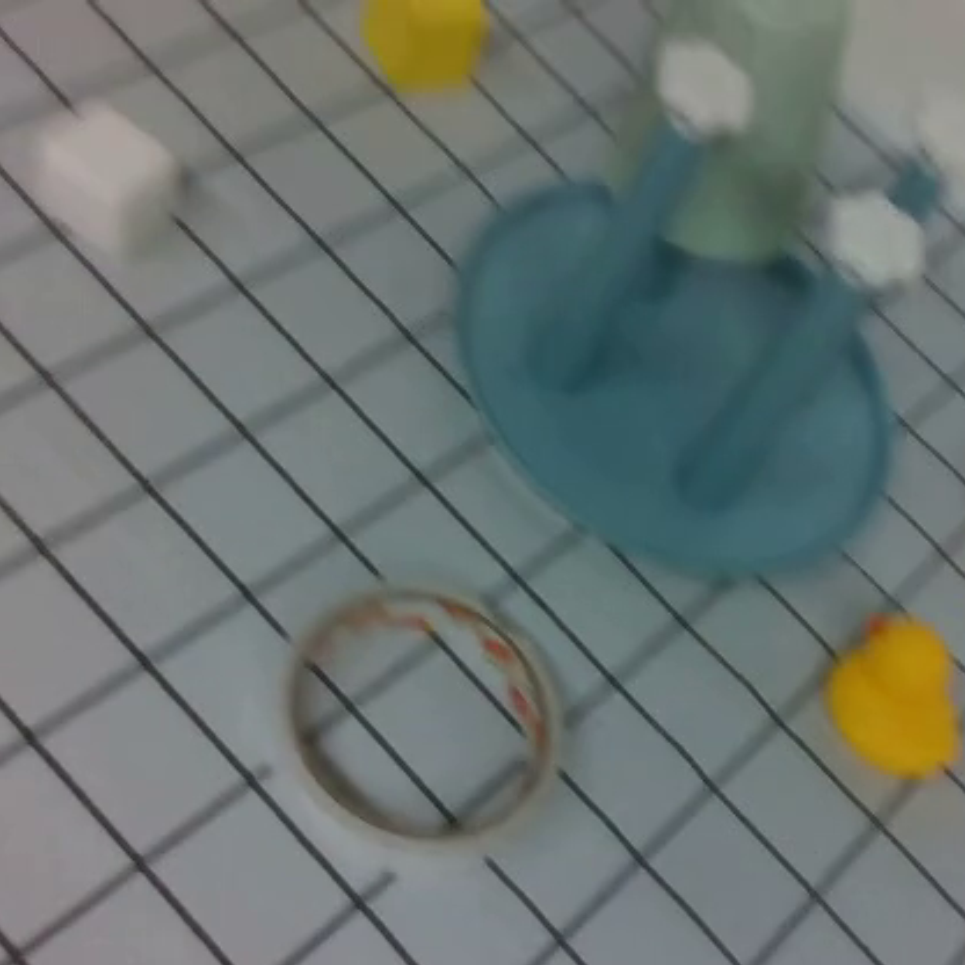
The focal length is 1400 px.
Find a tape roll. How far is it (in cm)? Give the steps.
Position in the image: (434, 613)
Edge pixels: (286, 723), (560, 723)
Apparent span = 560 − 286 = 274 px
Real span ≈ 8.5 cm
Distance from the camera = focal length × real span ÷ apparent span = 1400 × 8.5 ÷ 274 = 43.4 cm
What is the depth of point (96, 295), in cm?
48.5
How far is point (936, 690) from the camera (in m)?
0.490
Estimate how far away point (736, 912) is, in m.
0.457
